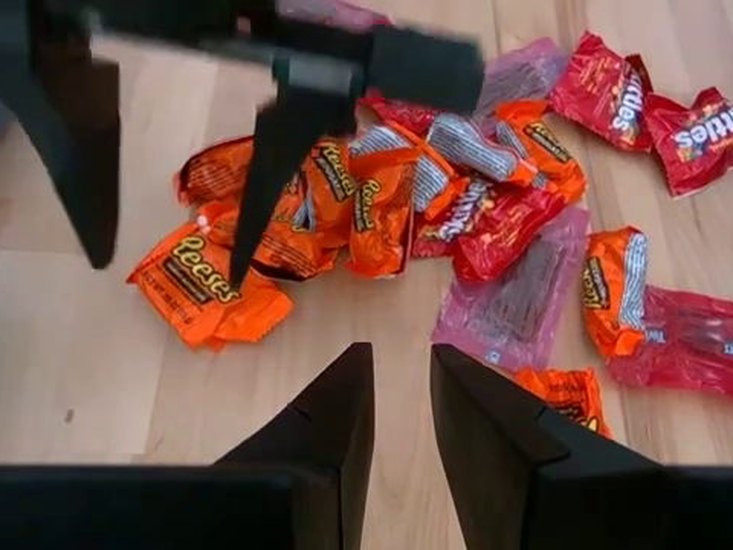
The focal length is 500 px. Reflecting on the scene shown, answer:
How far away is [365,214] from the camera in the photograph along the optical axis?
256 millimetres

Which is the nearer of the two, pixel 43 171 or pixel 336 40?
pixel 336 40

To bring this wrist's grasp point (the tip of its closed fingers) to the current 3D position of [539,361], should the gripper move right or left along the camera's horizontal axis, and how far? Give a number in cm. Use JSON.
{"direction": "right", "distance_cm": 8.1}

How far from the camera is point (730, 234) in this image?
0.995 feet

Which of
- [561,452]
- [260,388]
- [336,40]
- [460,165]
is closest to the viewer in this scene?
[561,452]

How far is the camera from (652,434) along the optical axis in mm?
250

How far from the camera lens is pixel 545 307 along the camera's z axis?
270mm

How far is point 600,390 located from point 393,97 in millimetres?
195

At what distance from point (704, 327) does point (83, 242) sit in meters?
0.305

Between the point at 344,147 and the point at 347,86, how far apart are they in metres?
0.111

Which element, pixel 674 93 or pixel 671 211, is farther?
pixel 674 93

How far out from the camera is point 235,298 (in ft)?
0.800

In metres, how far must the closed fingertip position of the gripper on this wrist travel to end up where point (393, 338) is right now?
0.149

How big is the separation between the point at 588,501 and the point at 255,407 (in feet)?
0.686

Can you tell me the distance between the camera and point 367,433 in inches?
3.29

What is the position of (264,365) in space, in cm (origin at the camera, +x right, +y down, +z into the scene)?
(-5.1, 4.5, 24.6)

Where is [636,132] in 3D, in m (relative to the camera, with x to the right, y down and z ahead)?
(0.173, -0.092, 0.318)

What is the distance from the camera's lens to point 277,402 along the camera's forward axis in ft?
0.786

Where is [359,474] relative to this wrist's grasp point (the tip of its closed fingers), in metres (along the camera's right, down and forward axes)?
(-0.011, 0.011, -0.033)

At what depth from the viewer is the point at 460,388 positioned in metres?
0.083

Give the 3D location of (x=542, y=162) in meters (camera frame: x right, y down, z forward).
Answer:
(0.104, -0.066, 0.293)

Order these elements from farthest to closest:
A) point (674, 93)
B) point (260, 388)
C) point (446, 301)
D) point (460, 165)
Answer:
1. point (674, 93)
2. point (460, 165)
3. point (446, 301)
4. point (260, 388)

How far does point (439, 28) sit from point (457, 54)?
0.239 m

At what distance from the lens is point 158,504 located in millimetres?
34

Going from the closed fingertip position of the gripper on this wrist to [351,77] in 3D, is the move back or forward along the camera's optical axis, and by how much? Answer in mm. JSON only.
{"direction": "forward", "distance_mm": 41}

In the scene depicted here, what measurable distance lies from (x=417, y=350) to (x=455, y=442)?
0.560ft

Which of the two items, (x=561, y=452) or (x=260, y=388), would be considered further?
(x=260, y=388)
